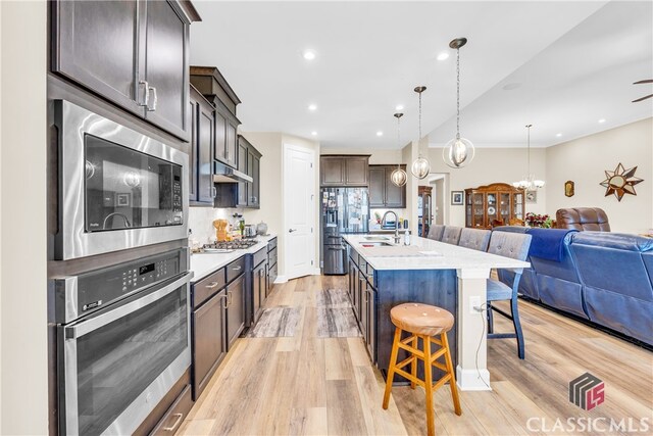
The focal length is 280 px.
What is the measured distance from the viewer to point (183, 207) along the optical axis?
1.46 m

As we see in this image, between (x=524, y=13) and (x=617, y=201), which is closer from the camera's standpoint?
(x=524, y=13)

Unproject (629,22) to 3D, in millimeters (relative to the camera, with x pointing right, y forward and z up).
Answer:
(2797, 2584, 1802)

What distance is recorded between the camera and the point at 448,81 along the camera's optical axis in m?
3.09

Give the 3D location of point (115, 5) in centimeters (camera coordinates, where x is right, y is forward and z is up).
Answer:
(-77, 102, 77)

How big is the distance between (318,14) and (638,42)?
3.43m

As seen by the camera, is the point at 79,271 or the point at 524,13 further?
the point at 524,13

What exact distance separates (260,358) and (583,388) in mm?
2362

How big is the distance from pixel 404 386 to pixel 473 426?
48 centimetres

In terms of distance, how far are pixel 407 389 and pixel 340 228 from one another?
3738 millimetres

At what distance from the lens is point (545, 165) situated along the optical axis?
7.55 metres

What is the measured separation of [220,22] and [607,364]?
13.1 feet

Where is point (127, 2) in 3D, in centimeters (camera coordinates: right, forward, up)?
(-77, 108, 83)

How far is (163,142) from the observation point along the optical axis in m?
1.33

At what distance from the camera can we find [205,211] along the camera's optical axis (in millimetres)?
3338

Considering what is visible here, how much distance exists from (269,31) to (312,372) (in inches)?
106

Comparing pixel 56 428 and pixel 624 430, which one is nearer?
pixel 56 428

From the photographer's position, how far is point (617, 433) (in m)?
1.56

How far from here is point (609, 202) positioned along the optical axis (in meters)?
6.09

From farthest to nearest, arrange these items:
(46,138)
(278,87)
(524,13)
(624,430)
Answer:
1. (278,87)
2. (524,13)
3. (624,430)
4. (46,138)

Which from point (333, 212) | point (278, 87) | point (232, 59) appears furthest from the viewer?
point (333, 212)

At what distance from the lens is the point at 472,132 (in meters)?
6.27

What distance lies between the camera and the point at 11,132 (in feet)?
2.27
